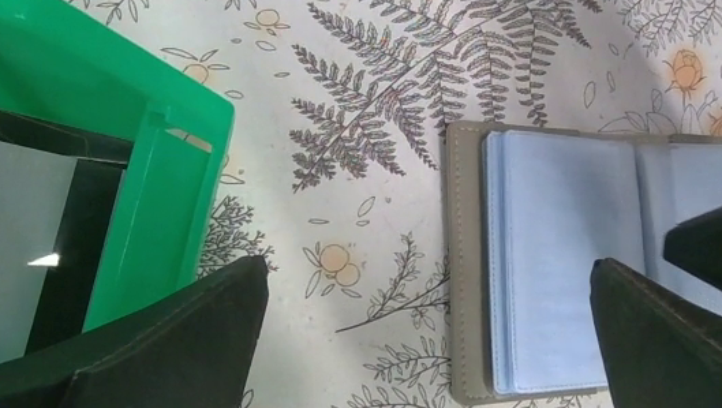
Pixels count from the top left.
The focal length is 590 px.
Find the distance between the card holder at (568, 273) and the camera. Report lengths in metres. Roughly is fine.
About 0.21 metres
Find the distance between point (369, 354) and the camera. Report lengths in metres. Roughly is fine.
About 0.21 metres
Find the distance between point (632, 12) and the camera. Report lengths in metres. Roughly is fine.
About 0.25 metres
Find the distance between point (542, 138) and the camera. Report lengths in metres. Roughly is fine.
About 0.22 metres
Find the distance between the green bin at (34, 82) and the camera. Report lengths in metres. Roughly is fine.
About 0.16 metres
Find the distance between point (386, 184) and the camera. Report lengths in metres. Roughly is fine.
About 0.22 metres
